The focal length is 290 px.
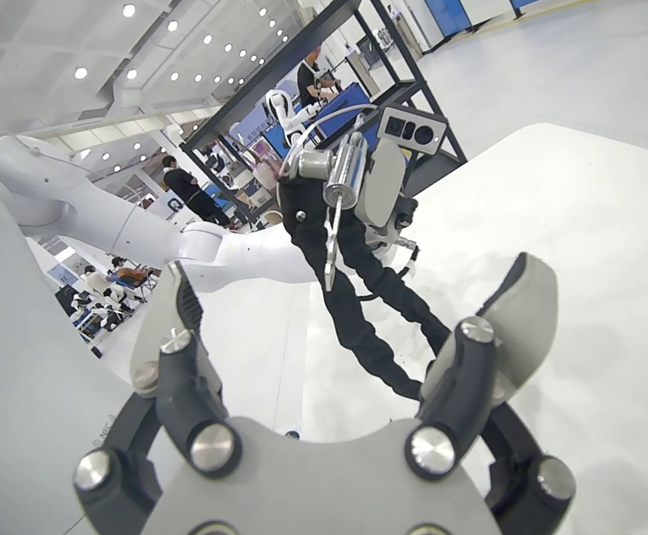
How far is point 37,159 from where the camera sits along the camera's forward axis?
375 millimetres

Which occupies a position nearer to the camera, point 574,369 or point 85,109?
point 574,369

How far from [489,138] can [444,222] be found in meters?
2.02

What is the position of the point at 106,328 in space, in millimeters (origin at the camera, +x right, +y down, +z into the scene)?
(-3378, 940, 4507)

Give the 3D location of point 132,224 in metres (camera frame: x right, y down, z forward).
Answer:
(-0.307, -0.068, 0.456)

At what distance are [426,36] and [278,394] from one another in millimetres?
6737

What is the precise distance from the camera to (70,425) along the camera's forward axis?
0.31 meters

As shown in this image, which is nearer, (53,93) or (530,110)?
(530,110)

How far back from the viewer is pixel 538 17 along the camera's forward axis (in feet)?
10.91

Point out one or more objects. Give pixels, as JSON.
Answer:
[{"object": "silver key", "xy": [331, 243]}]

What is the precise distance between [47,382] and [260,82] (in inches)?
37.73

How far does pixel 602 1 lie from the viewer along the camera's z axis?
2.46 meters

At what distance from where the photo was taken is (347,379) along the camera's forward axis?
434 millimetres

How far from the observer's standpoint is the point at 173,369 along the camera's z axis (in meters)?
0.08

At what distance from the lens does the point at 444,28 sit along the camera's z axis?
5.01m

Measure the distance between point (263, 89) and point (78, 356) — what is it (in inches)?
40.40

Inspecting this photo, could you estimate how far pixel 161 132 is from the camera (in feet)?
18.61

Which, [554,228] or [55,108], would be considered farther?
[55,108]
